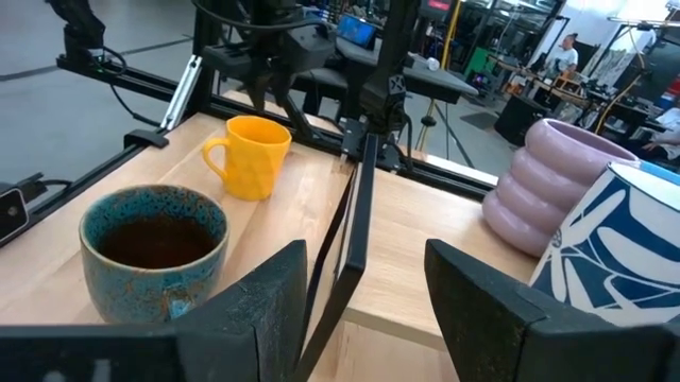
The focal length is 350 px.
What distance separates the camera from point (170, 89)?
691 mm

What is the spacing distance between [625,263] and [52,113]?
105.13 inches

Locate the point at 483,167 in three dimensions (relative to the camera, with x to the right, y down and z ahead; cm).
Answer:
(143.8, -25.1, 336.8)

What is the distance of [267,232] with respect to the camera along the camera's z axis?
453mm

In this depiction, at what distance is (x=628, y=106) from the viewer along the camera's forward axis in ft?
11.490

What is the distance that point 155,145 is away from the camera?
1.771 feet

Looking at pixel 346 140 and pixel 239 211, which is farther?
pixel 346 140

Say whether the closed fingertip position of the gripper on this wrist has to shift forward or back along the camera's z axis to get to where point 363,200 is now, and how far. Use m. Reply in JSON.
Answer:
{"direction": "forward", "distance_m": 0.129}

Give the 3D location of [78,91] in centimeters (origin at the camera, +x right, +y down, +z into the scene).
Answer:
(-178.2, -69.6, 235.3)

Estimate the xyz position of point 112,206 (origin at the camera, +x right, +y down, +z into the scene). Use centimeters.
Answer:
(-17.3, 1.0, 26.3)

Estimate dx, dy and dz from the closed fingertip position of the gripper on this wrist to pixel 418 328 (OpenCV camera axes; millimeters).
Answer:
(37, 61, 93)

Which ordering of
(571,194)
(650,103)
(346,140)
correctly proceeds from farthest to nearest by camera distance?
(650,103) > (346,140) > (571,194)

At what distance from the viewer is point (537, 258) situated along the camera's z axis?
0.307 m

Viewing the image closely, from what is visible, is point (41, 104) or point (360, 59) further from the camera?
point (41, 104)

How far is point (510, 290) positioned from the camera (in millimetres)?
71

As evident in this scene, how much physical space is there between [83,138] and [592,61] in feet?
18.039

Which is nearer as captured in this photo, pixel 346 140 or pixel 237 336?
pixel 237 336

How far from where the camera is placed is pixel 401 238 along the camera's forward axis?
27.5 cm

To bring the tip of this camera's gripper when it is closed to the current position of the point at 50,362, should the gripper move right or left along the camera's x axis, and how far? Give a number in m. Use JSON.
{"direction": "left", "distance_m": 0.040}

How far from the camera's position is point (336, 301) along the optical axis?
0.194 m

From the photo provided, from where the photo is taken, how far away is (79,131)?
197.0 cm

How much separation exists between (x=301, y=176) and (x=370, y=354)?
0.332 metres

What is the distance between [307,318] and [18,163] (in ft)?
6.353

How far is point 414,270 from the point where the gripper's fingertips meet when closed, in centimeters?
14.9

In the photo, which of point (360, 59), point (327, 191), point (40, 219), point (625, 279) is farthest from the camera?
point (360, 59)

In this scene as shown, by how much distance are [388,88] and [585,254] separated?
0.485 meters

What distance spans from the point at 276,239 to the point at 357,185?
0.714ft
